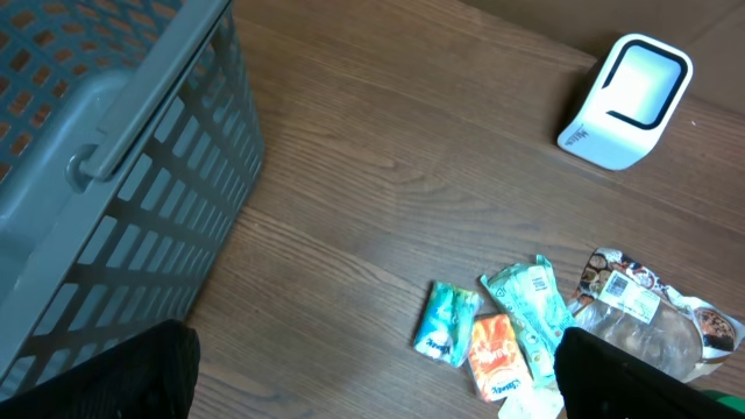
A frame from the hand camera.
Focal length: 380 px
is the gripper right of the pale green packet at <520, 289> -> nope
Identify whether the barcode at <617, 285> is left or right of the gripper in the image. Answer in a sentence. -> That's right.
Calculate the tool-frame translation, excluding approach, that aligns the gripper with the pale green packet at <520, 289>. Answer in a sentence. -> You'd move 157mm right and 180mm down.
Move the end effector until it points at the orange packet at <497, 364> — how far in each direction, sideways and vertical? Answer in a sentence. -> Move the gripper 124mm right and 232mm down.
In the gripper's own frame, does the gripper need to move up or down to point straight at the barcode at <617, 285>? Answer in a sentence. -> Move the gripper down.
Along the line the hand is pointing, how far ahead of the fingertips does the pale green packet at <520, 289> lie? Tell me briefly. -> About 254mm.
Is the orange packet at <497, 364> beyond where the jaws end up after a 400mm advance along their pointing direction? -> nope
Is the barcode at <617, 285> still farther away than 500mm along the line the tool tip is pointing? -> nope
